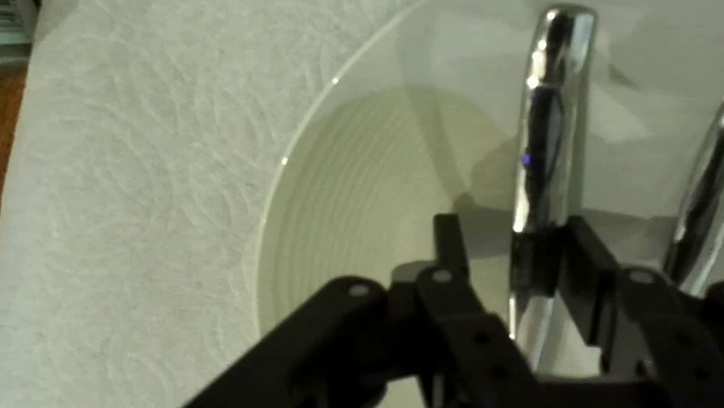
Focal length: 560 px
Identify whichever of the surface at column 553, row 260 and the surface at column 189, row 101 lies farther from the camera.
The surface at column 189, row 101 sits farther back.

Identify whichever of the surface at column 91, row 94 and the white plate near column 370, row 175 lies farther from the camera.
The surface at column 91, row 94 sits farther back.

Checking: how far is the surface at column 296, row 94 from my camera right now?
Looks like 0.182m.

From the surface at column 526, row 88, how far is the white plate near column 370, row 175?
My estimate is 0.053m.

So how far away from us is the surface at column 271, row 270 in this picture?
0.175m, roughly.

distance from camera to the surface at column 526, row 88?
It's 0.155m away.

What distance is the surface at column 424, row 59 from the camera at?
Maybe 0.153m.

